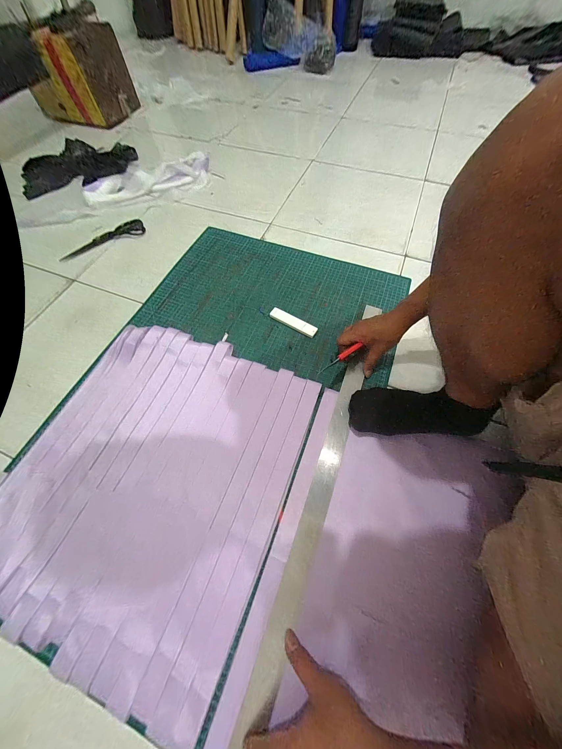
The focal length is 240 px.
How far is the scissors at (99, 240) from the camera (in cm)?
69.0
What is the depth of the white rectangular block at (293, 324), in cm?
55.7
